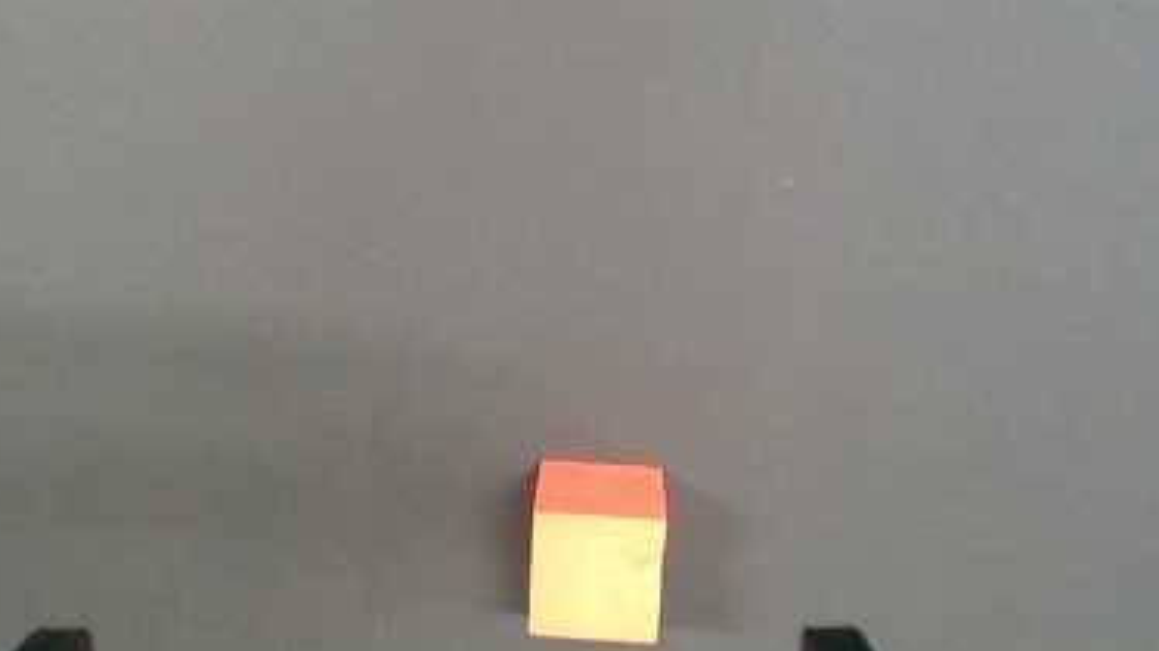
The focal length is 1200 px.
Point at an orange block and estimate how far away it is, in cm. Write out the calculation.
Pixel: (602, 513)
Edge pixels: (592, 640), (603, 467)
Size in pixels = √((603 - 592)² + (640 - 467)²) = 173 px
True size ≈ 8.2 cm
Depth = focal length × true size / size in pixels = 1200 × 8.2 / 173 = 56.9 cm
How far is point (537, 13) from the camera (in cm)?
55.8
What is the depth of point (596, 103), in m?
0.566
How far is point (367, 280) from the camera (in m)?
0.594
